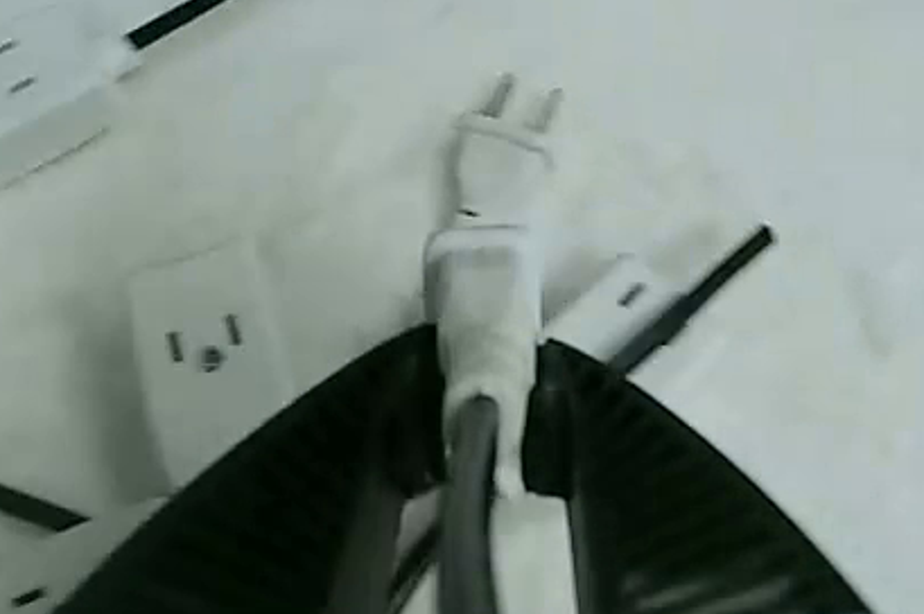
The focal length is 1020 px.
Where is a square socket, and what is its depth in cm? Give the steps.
Pixel: (204, 332)
Edge pixels: (140, 379), (278, 346)
Apparent span = sqrt((278 - 140)^2 + (379 - 346)^2) = 142 px
Actual span ≈ 2.8 cm
Distance = focal length * actual span / apparent span = 1020 * 2.8 / 142 = 20.1 cm
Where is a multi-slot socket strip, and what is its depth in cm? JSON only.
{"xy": [1, 84], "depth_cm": 25.1}
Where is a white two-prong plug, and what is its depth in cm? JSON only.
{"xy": [491, 177], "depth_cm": 25.0}
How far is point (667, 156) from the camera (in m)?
0.255
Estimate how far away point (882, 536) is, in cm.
21.0
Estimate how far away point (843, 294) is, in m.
0.236
